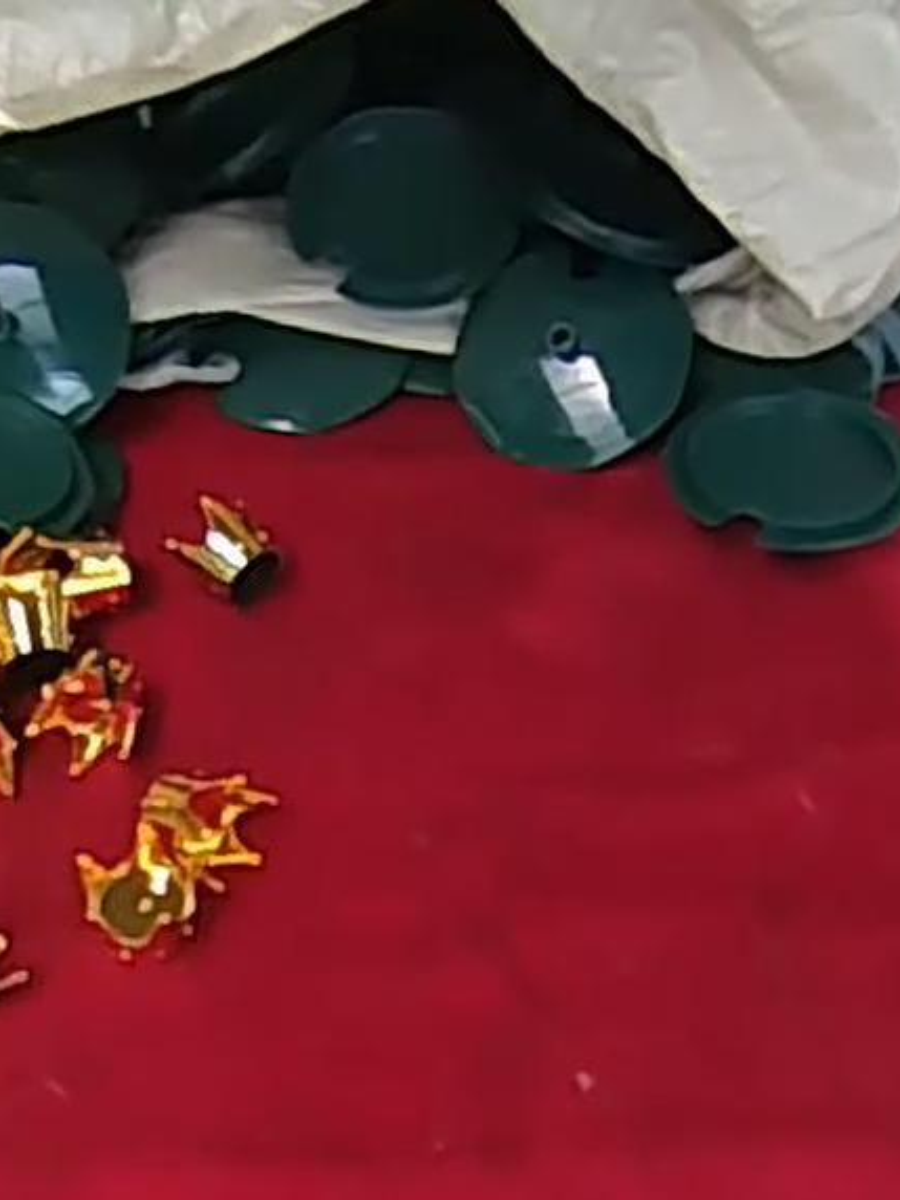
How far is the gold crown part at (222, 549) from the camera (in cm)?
49.2
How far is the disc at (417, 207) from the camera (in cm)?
56.1
